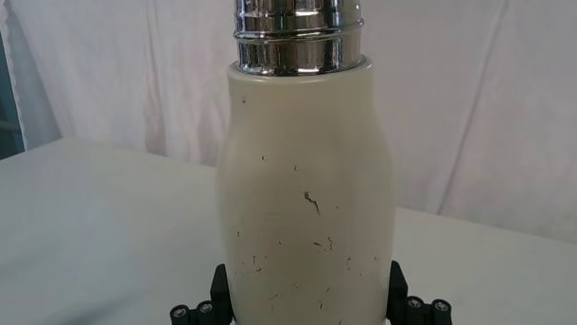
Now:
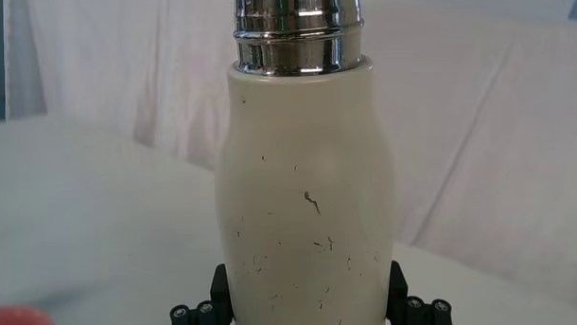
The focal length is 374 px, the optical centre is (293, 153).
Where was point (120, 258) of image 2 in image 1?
[143, 269]
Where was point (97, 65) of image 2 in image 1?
[100, 84]
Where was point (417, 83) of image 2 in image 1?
[417, 47]
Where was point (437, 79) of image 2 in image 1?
[437, 38]
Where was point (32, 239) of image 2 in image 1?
[58, 262]
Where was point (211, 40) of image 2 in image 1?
[203, 39]
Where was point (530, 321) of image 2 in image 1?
[571, 276]
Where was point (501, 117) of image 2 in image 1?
[511, 66]
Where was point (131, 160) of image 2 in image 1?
[145, 172]
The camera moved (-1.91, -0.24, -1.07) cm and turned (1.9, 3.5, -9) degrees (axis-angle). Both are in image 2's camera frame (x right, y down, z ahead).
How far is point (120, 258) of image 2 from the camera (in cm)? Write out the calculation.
Match in image 1: (143, 269)
Lens distortion: small
Corrected for the turn = (143, 269) rotated by (-1.9, -3.5, 9) degrees = (96, 258)
Disparity in x = 96 − 120 = -24 px
Pixels from centre = 96 − 293 = -197 px
Depth = (focal length × move right − pixels from centre × move ahead) / disparity = (374 × (-1.91) − (-197) × (-1.07)) / (-24) = (-714.34 − 210.79) / (-24) = -925.13 / (-24) = 38.5 cm
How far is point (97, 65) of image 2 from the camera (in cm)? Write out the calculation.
Match in image 1: (100, 84)
Lens distortion: small
Corrected for the turn = (100, 84) rotated by (-1.9, -3.5, 9) degrees = (84, 63)
Disparity in x = 84 − 97 = -13 px
Pixels from centre = 84 − 293 = -209 px
Depth = (focal length × move right − pixels from centre × move ahead) / disparity = (374 × (-1.91) − (-209) × (-1.07)) / (-13) = (-714.34 − 223.63) / (-13) = -937.97 / (-13) = 72.2 cm
